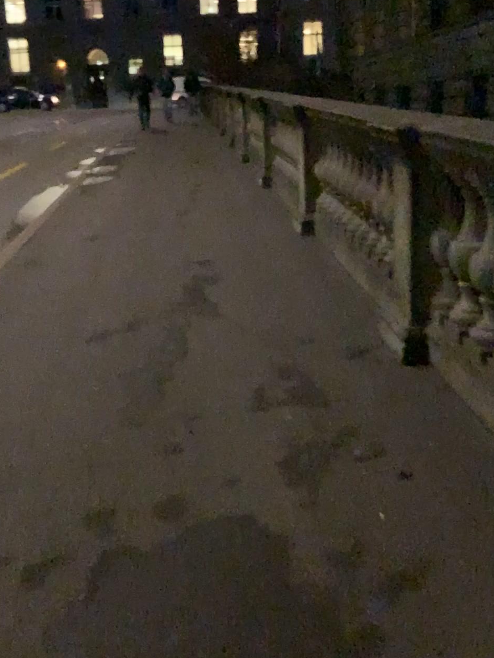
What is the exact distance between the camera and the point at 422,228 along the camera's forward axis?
3727 mm

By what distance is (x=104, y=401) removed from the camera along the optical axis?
3692mm

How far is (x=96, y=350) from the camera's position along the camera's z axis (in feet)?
14.4

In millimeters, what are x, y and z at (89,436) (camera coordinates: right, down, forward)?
(-628, 428, 3333)

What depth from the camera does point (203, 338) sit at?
4450mm

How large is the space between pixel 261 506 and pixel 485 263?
1.26 meters

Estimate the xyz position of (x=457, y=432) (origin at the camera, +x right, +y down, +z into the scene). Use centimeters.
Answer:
(76, 37, 309)

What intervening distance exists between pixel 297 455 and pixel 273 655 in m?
1.07

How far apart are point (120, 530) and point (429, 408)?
1.34 m

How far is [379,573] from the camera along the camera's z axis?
90.5 inches

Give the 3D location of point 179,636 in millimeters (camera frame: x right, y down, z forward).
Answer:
(-169, 767, 2111)

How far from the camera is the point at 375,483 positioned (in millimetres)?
2781

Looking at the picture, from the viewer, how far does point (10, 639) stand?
2.13 meters

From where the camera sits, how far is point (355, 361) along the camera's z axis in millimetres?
3887

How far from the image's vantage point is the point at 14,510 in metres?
2.77
